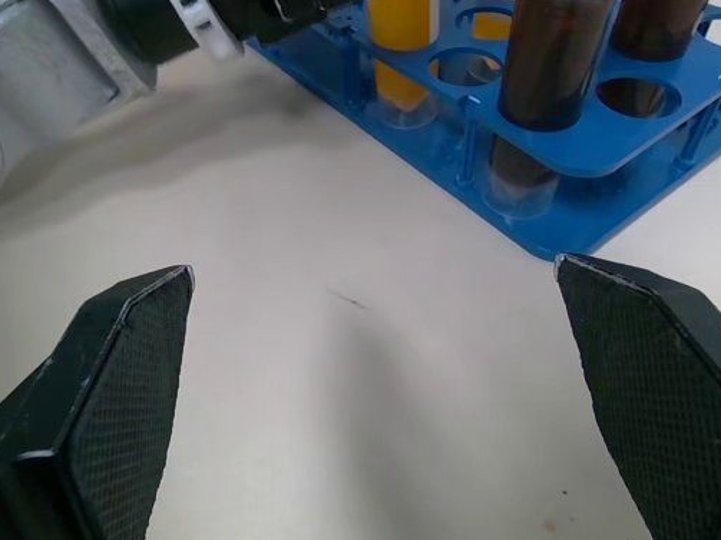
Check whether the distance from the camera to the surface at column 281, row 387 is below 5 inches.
No.
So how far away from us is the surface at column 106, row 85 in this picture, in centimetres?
It's 19.5 centimetres away.
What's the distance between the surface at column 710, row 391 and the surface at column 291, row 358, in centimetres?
It's about 13.1 centimetres.
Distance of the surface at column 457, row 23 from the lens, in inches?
9.7 inches or so.
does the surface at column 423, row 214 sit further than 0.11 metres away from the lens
Yes.
